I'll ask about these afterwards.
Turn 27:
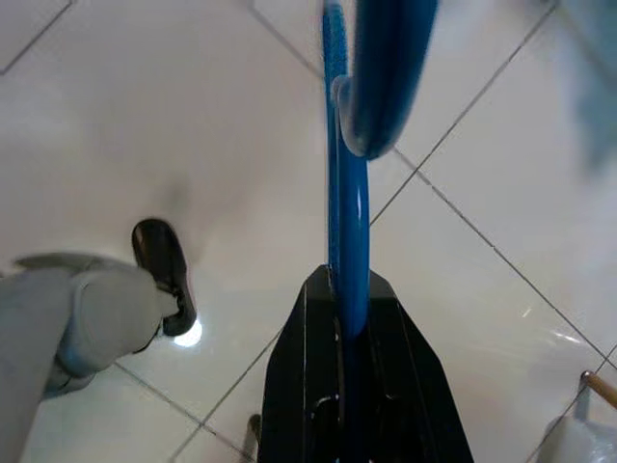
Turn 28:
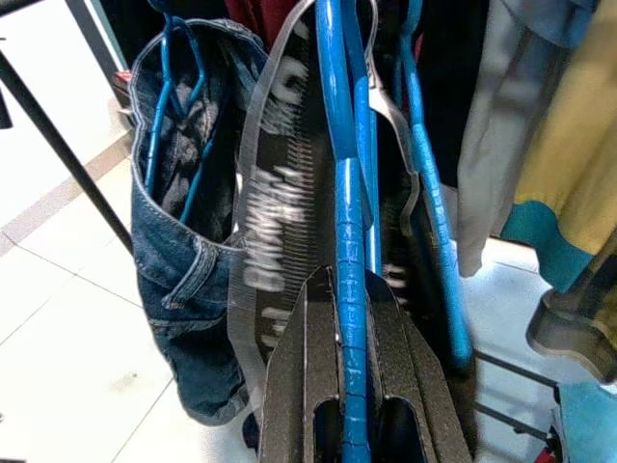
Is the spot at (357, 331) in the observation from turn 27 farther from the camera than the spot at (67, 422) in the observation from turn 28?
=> No
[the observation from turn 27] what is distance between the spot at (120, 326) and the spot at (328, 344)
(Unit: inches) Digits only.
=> 10.6
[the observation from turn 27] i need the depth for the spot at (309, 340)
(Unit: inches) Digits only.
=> 2.8
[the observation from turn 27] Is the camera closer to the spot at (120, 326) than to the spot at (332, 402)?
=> No
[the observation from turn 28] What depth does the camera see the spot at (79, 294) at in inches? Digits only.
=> 43.4
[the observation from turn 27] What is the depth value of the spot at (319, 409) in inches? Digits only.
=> 2.4
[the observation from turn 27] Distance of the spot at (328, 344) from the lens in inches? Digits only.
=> 2.7
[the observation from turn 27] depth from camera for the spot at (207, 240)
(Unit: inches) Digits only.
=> 23.7
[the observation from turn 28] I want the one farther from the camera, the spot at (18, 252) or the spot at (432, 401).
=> spot at (18, 252)
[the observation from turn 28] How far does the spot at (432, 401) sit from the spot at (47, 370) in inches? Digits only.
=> 46.9
